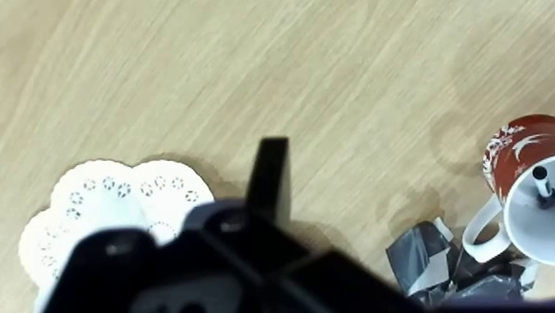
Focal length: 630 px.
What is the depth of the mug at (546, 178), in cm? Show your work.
Real size: about 12.2 cm
Endpoints: (543, 263), (549, 116)
Size in pixels = sqrt((549 - 543)^2 + (263 - 116)^2) = 147 px
Depth = focal length * real size / size in pixels = 630 * 12.2 / 147 = 52.3 cm
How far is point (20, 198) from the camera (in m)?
0.58
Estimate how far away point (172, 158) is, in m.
0.56
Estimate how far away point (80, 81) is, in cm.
54.3
